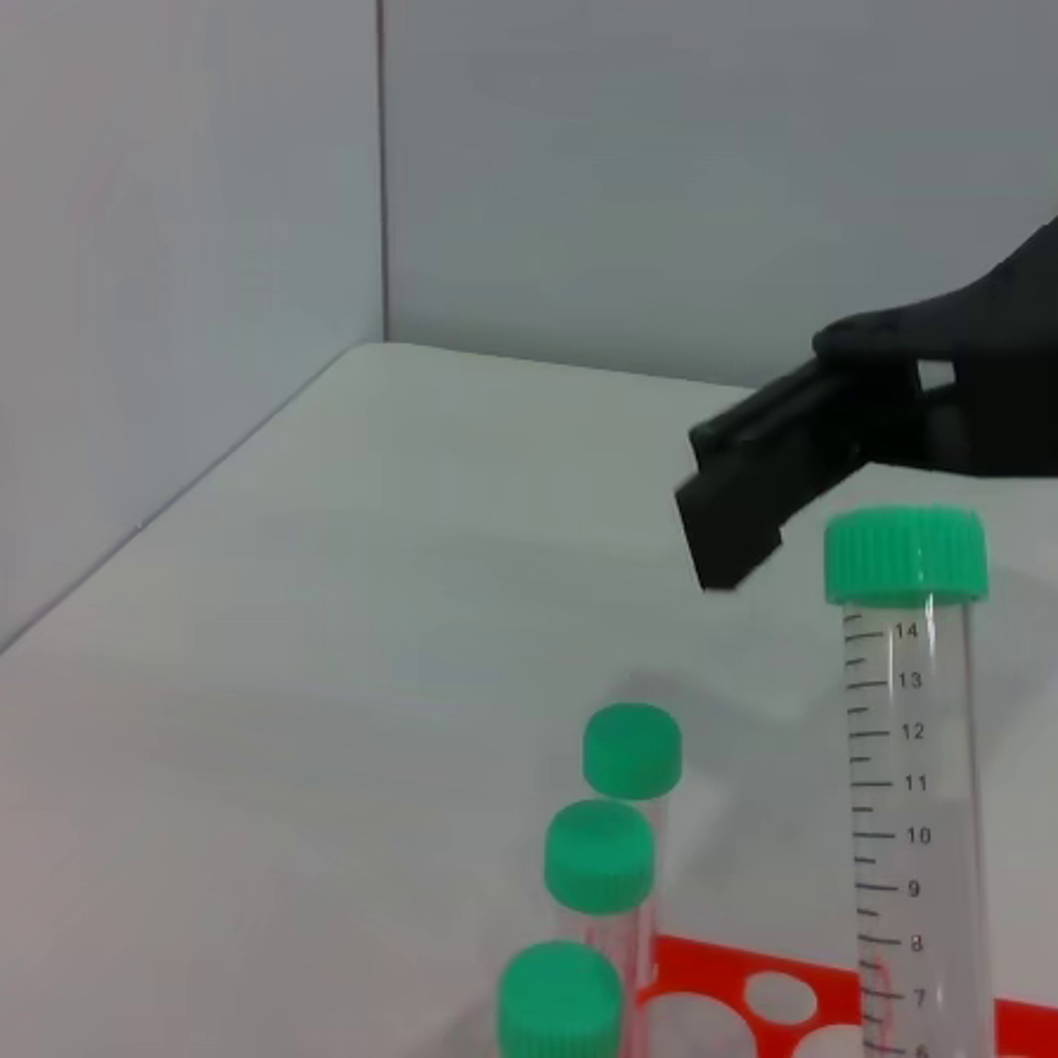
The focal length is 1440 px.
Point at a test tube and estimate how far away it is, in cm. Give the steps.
Pixel: (557, 992)
Edge pixels: (498, 1000), (621, 1000)
Span in pixels = 621 - 498 = 123 px
Physical span ≈ 2.0 cm
Distance from the camera = focal length * physical span / span in pixels = 1440 * 2.0 / 123 = 23.4 cm
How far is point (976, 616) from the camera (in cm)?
58.1
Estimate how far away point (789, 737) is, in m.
0.501
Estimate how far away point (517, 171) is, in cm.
77.4
